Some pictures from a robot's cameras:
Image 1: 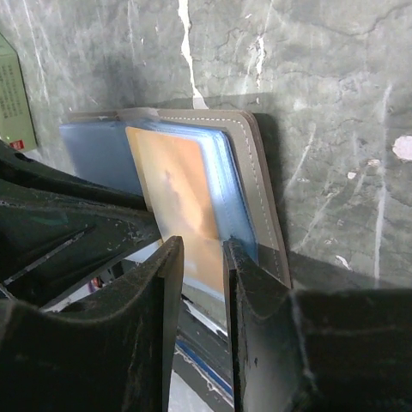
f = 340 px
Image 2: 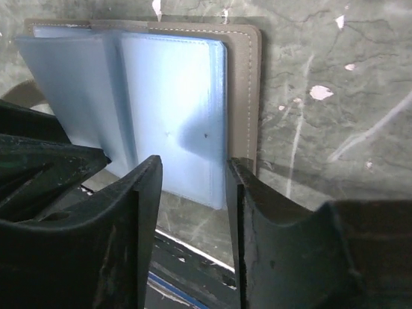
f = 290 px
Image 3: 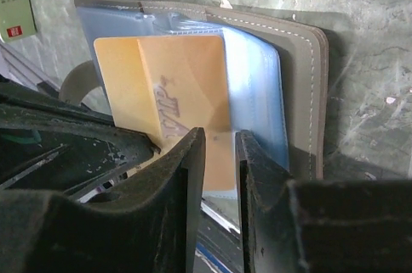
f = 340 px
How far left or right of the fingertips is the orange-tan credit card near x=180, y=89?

2.0 cm to the left

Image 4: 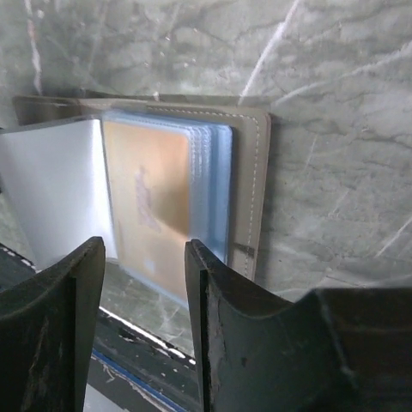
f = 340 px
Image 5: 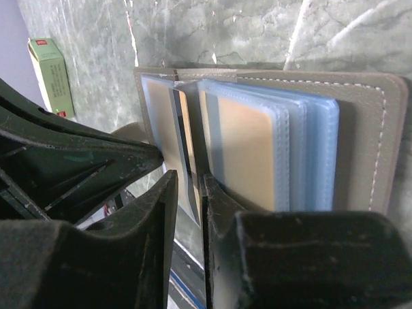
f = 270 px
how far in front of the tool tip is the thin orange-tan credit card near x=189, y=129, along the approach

Approx. 1.0 cm

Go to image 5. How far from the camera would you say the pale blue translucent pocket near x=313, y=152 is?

Approx. 8.2 cm

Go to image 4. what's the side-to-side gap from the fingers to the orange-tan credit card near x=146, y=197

0.2 cm to the left

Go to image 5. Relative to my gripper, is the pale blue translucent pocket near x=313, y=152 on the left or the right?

Right

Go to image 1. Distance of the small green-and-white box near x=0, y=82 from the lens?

Approx. 29.3 cm

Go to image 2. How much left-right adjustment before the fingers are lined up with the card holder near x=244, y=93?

2.1 cm to the right

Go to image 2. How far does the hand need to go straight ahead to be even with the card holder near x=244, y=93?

Approx. 1.6 cm

